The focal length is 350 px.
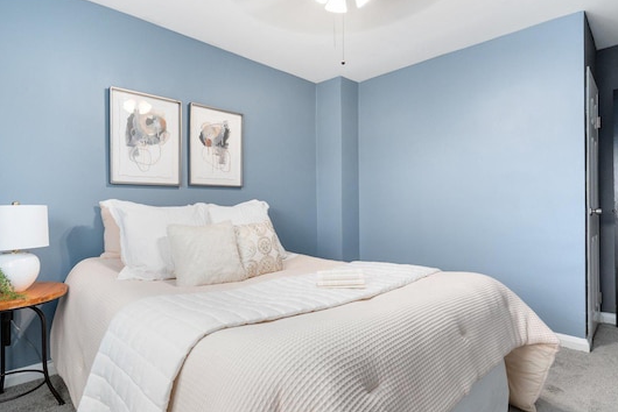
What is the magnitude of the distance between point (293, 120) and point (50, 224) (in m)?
2.38

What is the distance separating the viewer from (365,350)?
976mm

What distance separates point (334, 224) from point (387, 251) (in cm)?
65

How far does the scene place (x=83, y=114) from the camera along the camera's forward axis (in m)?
2.29

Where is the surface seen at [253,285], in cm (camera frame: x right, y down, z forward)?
(-27, 39, 168)

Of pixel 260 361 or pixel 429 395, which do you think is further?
pixel 429 395

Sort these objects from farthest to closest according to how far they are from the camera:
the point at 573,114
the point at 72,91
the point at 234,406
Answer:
the point at 573,114 > the point at 72,91 > the point at 234,406

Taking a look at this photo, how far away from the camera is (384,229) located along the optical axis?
379 cm

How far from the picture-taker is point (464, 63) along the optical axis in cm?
323

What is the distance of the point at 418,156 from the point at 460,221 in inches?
29.9

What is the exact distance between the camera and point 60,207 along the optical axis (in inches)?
85.8

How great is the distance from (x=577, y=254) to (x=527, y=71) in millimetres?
1479

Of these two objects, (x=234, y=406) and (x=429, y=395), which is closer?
(x=234, y=406)

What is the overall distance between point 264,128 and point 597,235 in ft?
10.3

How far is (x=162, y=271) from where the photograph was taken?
194 centimetres

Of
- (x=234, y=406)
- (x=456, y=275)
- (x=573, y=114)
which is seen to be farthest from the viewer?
(x=573, y=114)

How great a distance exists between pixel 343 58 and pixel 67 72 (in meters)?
2.27

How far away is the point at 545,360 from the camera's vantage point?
1.73m

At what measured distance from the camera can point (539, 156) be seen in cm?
283

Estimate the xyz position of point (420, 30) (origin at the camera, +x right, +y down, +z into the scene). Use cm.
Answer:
(89, -140, 286)

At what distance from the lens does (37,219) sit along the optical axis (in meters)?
1.76

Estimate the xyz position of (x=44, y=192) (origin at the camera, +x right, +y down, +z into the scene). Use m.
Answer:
(-1.66, -0.08, 2.12)

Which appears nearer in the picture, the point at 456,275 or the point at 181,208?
the point at 456,275
